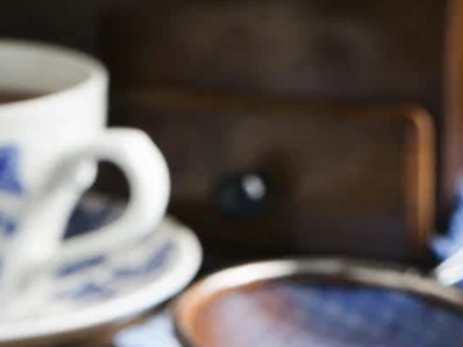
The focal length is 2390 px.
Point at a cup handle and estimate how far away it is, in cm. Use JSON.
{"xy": [79, 180], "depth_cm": 58.0}
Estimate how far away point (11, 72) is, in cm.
61.1
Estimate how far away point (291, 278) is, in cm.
60.3
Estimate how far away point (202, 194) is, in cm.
66.9
